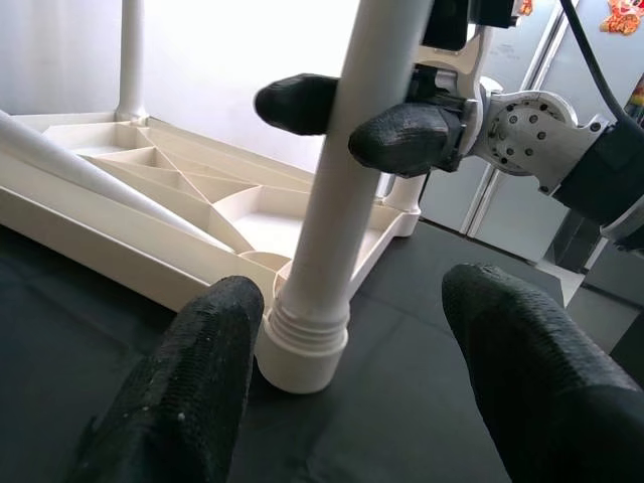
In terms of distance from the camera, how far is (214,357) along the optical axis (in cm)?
7.0

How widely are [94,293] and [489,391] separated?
11.74 inches

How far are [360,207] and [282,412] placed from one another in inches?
5.58

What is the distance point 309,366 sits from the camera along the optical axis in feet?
0.862

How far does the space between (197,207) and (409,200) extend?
29.1 cm

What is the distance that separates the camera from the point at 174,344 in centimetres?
6.6

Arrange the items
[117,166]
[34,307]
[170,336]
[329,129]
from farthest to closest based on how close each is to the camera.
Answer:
[117,166], [34,307], [329,129], [170,336]

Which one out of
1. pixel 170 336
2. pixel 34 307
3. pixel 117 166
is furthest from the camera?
pixel 117 166

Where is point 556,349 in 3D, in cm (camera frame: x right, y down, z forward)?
(3.5, 1.7, 6.2)

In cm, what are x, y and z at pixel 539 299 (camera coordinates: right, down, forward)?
(3.8, 1.1, 7.2)

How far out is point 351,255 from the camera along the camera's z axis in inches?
9.28

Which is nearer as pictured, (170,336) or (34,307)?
(170,336)

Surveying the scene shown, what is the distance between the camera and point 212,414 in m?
0.065

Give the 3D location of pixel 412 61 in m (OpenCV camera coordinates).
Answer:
(0.042, -0.086, 0.197)

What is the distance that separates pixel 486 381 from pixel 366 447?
0.203 meters

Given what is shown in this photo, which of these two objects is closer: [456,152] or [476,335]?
[476,335]

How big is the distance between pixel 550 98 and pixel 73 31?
656mm

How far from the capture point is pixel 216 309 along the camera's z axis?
7.7 cm

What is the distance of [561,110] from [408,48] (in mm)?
148

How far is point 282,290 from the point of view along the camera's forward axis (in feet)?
0.845

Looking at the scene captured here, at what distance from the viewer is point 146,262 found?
0.279 meters

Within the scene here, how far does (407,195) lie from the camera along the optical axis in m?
0.549

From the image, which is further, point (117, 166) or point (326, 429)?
point (117, 166)
